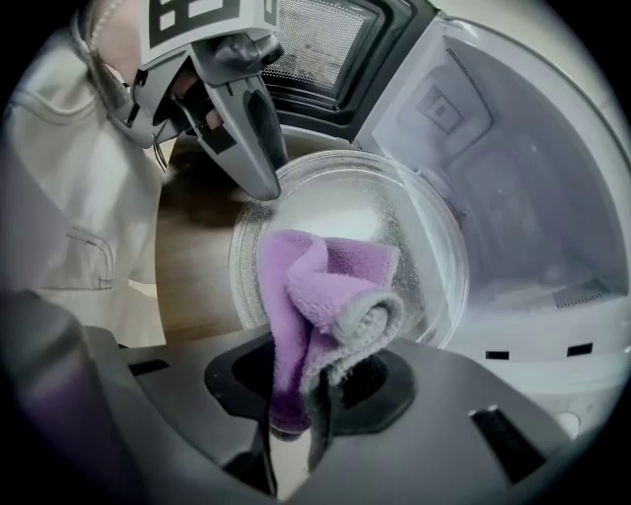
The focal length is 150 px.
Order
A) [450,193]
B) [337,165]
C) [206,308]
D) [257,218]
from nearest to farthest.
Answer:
[206,308]
[257,218]
[337,165]
[450,193]

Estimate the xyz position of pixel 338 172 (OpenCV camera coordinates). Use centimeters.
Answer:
(2.7, -9.3, 16.3)

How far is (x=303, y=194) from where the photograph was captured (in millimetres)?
155

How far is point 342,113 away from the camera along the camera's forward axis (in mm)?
168

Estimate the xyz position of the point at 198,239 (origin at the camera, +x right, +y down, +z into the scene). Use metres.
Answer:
(-0.112, -0.011, 0.121)

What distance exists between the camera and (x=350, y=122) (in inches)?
7.11

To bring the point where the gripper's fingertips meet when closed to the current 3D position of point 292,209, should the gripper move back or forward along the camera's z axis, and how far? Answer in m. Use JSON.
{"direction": "forward", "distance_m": 0.044}

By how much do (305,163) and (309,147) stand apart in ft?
0.242

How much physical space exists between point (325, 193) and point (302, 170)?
3.8 cm

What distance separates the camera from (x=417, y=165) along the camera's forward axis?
0.220 meters

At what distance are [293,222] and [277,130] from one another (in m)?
0.100

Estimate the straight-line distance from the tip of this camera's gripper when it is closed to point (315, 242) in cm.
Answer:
6.0

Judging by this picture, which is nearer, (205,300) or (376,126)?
(205,300)

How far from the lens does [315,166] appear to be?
0.157m

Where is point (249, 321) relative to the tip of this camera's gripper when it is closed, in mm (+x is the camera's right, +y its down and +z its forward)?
(-49, 6, 7)

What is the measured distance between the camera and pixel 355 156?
163 millimetres

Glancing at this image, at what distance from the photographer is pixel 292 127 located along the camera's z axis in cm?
18.6

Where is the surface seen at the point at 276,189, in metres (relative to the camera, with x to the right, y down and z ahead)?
(-0.035, -0.054, 0.124)

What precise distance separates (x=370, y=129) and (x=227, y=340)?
29.3 cm

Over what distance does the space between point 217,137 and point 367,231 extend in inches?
6.35

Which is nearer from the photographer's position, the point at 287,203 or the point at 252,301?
the point at 252,301

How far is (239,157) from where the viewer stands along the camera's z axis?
88 mm

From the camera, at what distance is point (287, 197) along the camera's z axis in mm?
151

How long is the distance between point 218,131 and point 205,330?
0.152m

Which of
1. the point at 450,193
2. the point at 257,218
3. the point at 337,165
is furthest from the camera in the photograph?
the point at 450,193

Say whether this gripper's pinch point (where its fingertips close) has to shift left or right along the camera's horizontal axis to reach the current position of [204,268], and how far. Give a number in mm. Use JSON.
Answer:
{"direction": "left", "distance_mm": 93}

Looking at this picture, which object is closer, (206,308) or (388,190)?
(206,308)
